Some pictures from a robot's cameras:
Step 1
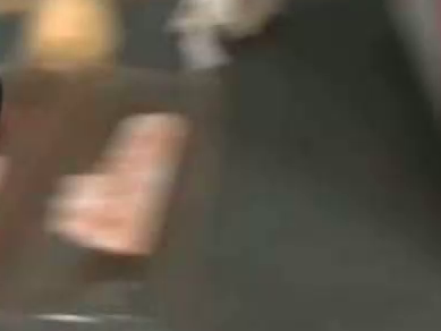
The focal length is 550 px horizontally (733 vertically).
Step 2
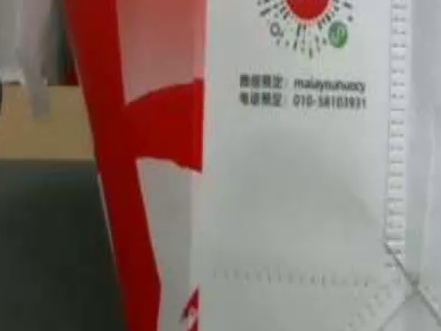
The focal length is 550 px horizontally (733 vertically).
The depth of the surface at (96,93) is twenty-eight centimetres.
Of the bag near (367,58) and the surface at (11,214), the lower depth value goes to the bag near (367,58).
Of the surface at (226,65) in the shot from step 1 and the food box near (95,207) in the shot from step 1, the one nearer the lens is the food box near (95,207) in the shot from step 1.
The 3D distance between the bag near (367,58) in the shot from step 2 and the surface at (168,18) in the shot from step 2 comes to nine centimetres.
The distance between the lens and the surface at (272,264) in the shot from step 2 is twenty-five centimetres.
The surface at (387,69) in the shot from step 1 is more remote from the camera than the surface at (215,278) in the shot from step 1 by eleven centimetres.
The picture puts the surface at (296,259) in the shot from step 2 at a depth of twenty-five centimetres.
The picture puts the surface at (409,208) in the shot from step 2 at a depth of twenty-five centimetres.
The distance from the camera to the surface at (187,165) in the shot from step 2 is twenty-five centimetres.
